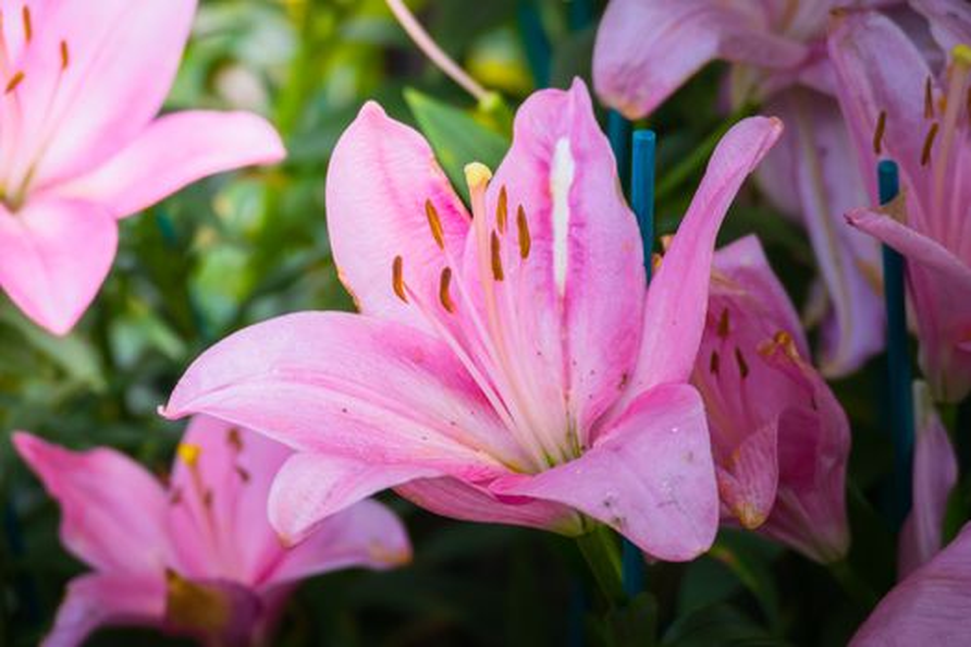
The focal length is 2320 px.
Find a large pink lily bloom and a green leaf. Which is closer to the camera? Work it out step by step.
Large pink lily bloom: pixel (494, 342), depth ≈ 66.2 cm
Green leaf: pixel (455, 137), depth ≈ 76.9 cm
Compare the depths: 66.2 < 76.9
Closer to the camera: large pink lily bloom
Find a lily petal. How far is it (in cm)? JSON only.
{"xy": [565, 261], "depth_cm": 65.6}
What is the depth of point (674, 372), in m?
0.624
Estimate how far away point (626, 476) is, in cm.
59.0
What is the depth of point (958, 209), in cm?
67.6
